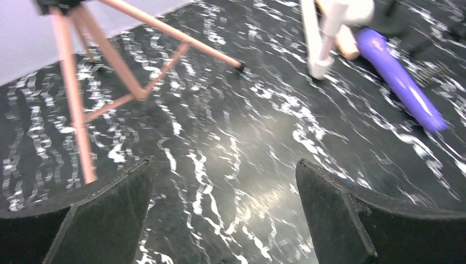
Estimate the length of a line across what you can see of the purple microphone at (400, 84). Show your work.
Actual size ≈ 23.8 cm
Opposite edges: (361, 29), (435, 132)
Size in pixels = √((435 - 361)² + (132 - 29)²) = 127 px
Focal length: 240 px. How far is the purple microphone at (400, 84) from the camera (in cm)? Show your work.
Distance = focal length × actual size / size in pixels = 240 × 23.8 / 127 = 45.0 cm
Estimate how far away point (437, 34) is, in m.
0.503
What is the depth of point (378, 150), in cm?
40.1
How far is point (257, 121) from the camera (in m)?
0.455
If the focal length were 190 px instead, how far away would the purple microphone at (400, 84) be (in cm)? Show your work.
Distance = focal length × actual size / size in pixels = 190 × 23.8 / 127 = 35.6 cm
